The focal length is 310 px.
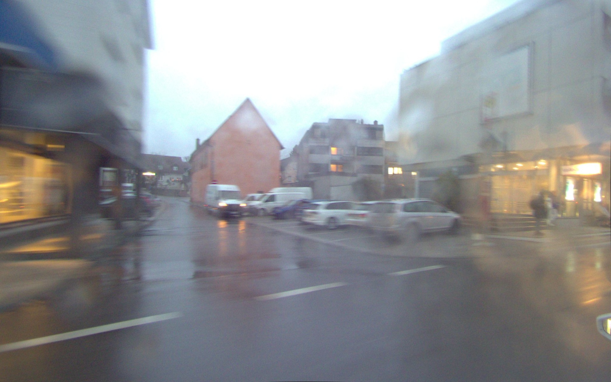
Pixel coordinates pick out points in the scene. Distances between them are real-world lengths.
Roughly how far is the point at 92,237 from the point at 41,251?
202cm

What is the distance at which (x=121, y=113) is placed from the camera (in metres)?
11.9

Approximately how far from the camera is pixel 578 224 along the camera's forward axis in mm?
17200

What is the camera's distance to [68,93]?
7.58 meters

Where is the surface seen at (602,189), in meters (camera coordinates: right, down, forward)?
(17.92, -0.23, 19.06)

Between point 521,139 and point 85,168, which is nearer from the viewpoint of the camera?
point 85,168

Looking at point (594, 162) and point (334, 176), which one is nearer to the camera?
point (594, 162)

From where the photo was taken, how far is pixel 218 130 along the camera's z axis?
115 feet

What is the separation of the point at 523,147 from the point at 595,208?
507 cm

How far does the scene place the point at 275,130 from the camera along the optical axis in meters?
38.1

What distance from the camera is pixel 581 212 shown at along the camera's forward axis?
1779 cm

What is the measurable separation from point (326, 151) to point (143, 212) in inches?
1384

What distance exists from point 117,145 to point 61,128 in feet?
12.5

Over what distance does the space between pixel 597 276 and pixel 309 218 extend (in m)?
11.6

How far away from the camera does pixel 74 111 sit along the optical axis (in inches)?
300

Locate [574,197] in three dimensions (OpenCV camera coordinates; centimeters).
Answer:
(1490, 23, 1747)

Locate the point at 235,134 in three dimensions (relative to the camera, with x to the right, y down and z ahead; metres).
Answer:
(-8.27, -6.48, 35.84)

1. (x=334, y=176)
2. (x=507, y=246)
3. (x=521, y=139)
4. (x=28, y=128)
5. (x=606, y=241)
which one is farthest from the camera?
(x=334, y=176)

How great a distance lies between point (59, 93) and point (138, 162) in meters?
8.98

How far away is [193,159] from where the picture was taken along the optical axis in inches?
1855

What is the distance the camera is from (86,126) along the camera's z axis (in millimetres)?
7868

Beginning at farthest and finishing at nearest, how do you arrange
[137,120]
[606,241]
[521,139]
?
1. [521,139]
2. [137,120]
3. [606,241]

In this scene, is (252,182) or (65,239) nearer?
(65,239)
